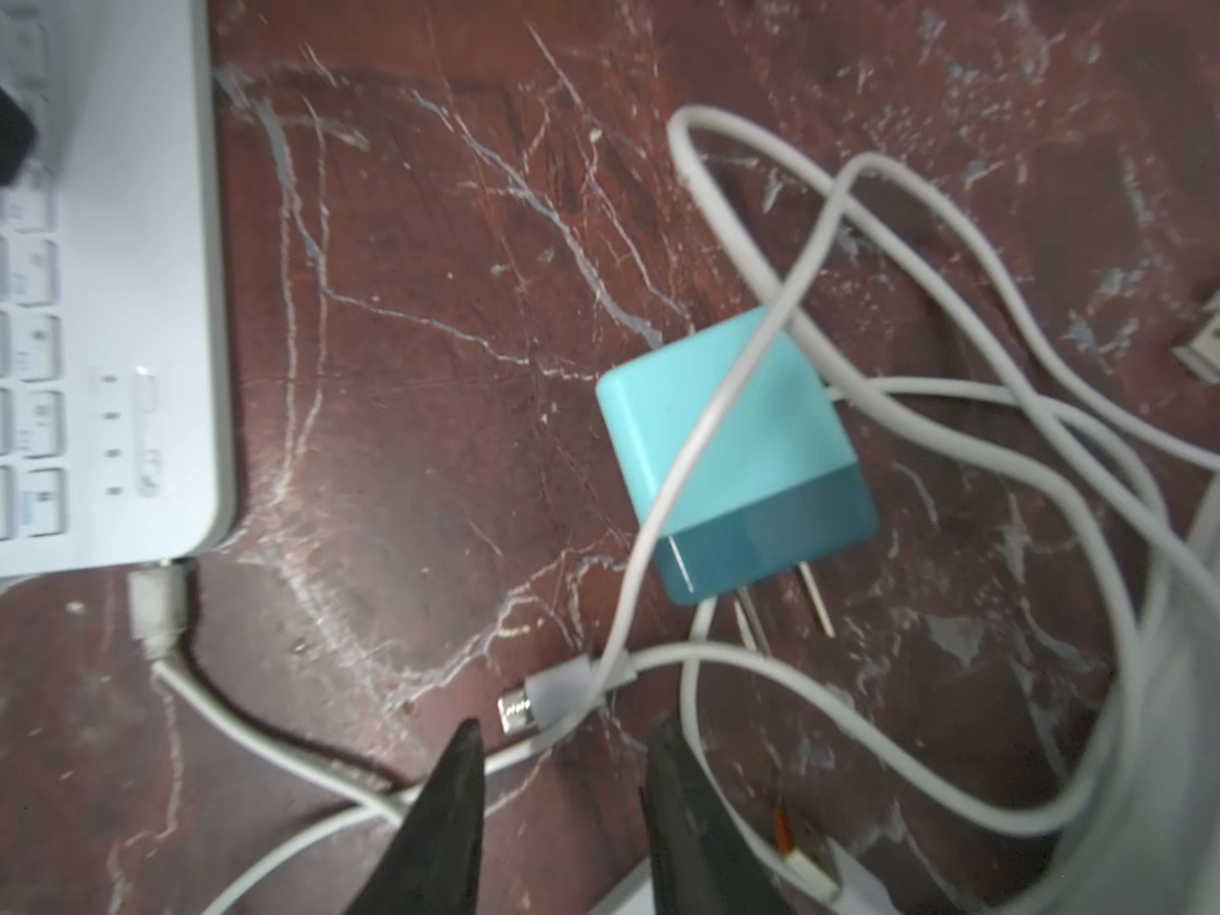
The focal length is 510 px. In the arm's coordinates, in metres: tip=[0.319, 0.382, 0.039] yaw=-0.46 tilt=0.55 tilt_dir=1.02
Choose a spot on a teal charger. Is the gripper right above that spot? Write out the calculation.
Teal charger: pixel (776, 503)
Going straight down, the gripper lands at: (559, 692)
Gap right in the image ≈ 0.038 m
Gap up in the image ≈ 0.042 m
Image right, in the arm's axes = (cos(yaw), sin(yaw)) = (cos(-0.46), sin(-0.46)) = (0.896, -0.444)
Image up, in the arm's axes = (-sin(yaw), cos(yaw)) = (0.444, 0.896)
Move = gap right * image right + gap up * image up = 0.038 * (0.896, -0.444) + 0.042 * (0.444, 0.896) = (0.053, 0.021) m
New position = tip + move = (0.319, 0.382) + (0.053, 0.021) = (0.372, 0.403) m
Distance to move = sqrt(0.053^2 + 0.021^2) = 0.057 m
Lined up (within 0.02 m)? 0.057 >= 0.02, so no
